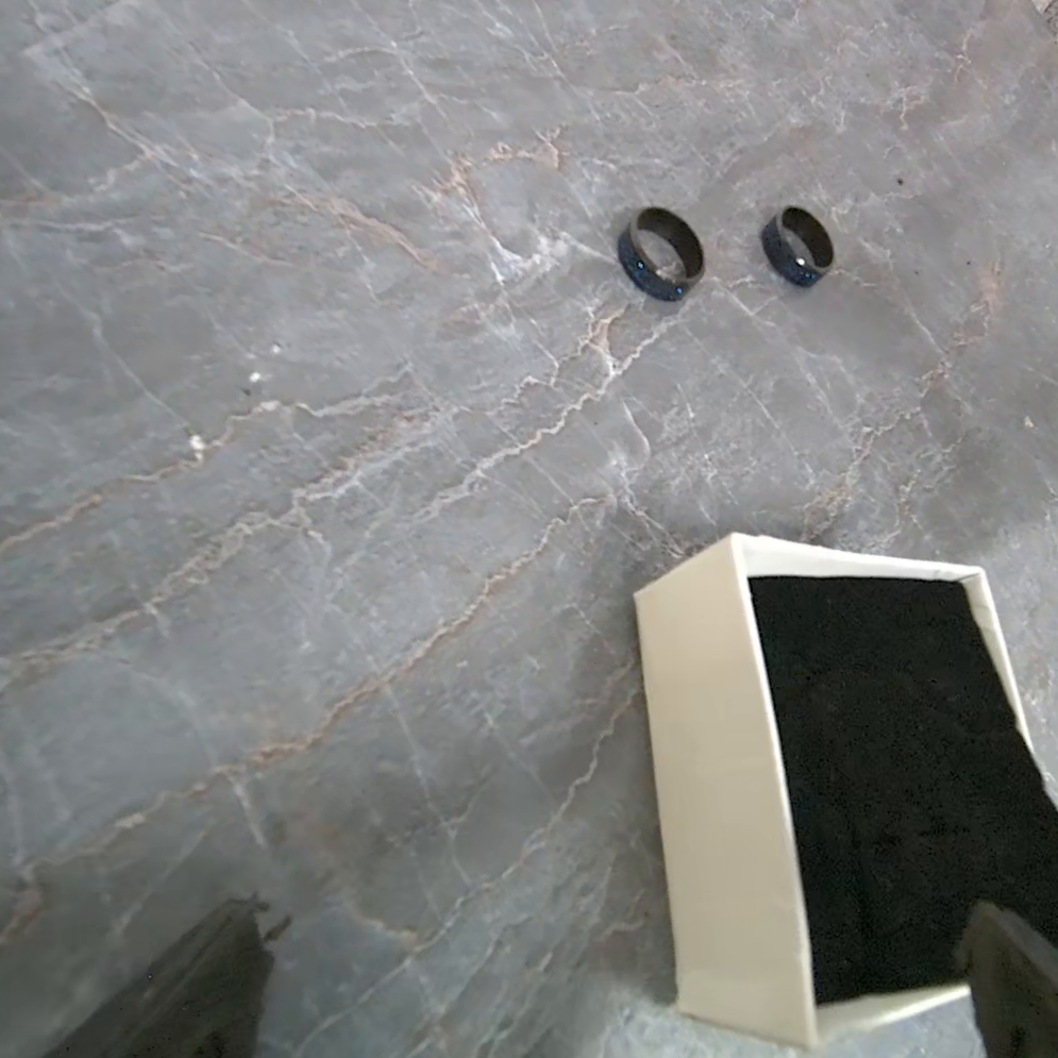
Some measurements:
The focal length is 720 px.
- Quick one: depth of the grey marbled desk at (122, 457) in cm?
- 11.1 cm.
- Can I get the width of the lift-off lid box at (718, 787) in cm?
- 7.4 cm.
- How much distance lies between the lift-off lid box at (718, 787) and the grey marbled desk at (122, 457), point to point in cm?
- 10.7 cm.
